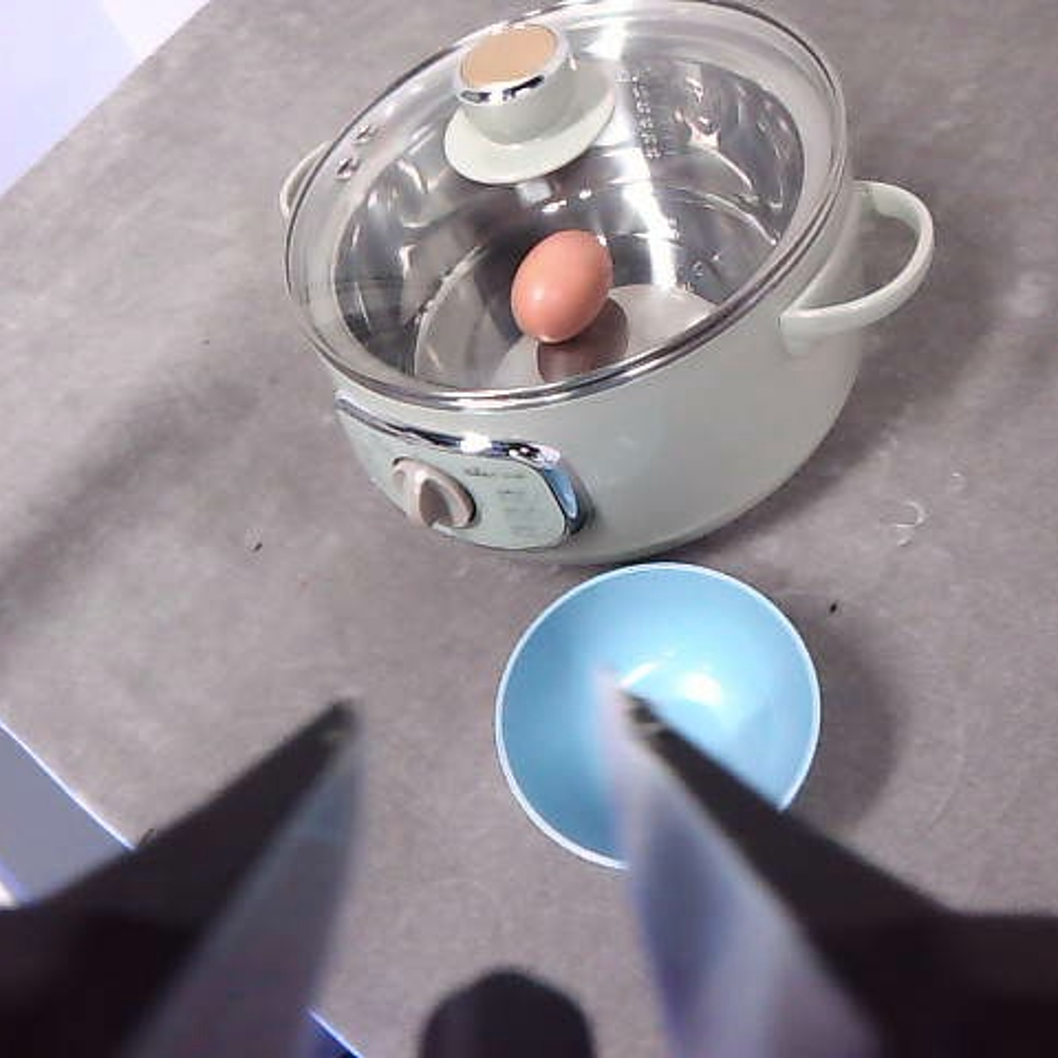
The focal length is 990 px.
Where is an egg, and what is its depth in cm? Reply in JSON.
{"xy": [565, 274], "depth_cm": 45.4}
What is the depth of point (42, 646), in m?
0.552
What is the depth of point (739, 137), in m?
0.429
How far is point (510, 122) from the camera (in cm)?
37.3
